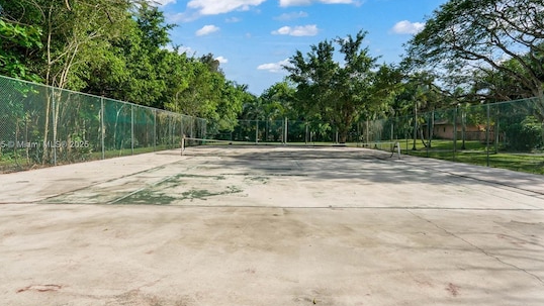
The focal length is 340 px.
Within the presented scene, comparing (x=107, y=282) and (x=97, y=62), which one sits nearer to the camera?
(x=107, y=282)

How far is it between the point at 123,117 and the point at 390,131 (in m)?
17.0

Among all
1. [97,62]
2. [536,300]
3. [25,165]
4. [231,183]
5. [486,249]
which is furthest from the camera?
[97,62]

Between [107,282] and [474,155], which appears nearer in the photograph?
[107,282]

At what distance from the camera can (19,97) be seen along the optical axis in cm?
1005

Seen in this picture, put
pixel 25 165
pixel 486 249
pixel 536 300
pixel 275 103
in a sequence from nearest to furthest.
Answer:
pixel 536 300 < pixel 486 249 < pixel 25 165 < pixel 275 103

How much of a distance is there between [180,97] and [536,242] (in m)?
27.1

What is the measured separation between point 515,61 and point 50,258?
26184 mm

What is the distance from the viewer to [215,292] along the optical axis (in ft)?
8.95

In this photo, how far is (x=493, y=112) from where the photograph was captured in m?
13.1

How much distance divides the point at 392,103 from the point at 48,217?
4243cm

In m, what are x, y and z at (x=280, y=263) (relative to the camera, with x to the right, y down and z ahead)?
(0.09, 1.06, 3.33)

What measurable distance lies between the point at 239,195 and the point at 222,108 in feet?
109

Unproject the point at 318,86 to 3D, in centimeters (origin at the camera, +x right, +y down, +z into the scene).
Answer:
(437, -632, 3227)

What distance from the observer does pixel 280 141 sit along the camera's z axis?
115 feet

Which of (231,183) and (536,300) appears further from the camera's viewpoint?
(231,183)

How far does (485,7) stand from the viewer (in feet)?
52.4

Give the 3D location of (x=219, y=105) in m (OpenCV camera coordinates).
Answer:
(-5.88, -5.42, 39.20)

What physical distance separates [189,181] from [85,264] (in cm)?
533

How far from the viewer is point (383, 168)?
40.7 feet

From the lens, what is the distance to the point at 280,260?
341 cm

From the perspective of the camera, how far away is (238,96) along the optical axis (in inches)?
1677

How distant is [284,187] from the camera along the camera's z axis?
309 inches
